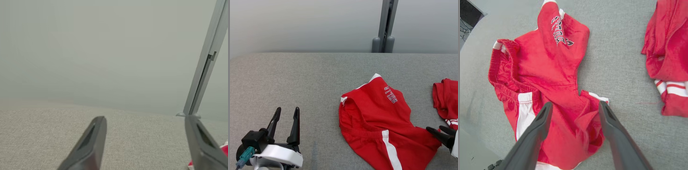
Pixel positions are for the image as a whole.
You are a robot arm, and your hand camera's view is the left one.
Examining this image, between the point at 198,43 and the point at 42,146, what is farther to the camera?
the point at 198,43

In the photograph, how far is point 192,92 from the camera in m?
0.738

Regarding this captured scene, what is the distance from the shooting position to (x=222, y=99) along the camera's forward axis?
2.434ft

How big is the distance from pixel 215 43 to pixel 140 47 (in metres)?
0.267

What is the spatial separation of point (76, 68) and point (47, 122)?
0.359m

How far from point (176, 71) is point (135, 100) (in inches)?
7.55

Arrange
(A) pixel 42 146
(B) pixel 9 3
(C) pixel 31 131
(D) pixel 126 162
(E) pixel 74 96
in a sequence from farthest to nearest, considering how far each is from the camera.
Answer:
(E) pixel 74 96 > (B) pixel 9 3 > (C) pixel 31 131 > (A) pixel 42 146 > (D) pixel 126 162

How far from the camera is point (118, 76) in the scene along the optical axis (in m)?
0.727

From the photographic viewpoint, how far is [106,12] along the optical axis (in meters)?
0.654

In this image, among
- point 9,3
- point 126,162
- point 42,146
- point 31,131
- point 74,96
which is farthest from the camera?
point 74,96

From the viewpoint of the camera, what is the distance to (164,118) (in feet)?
1.462

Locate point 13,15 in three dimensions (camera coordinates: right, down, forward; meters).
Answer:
(-0.298, -0.208, 0.678)

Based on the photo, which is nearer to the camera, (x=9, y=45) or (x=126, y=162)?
(x=126, y=162)

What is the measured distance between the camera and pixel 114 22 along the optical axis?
0.664 m

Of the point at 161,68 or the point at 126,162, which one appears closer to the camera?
the point at 126,162

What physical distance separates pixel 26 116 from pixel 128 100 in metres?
0.417

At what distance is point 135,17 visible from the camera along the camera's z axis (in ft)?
2.144

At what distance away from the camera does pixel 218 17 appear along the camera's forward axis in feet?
2.083

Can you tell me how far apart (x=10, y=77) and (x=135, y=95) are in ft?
1.429

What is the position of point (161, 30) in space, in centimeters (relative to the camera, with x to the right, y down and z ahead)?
(16.0, -18.3, 66.1)

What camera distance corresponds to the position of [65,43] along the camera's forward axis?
69.9 cm

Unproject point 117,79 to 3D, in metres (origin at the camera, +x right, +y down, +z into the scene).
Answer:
(0.016, -0.020, 0.732)

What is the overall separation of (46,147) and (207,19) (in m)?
0.614
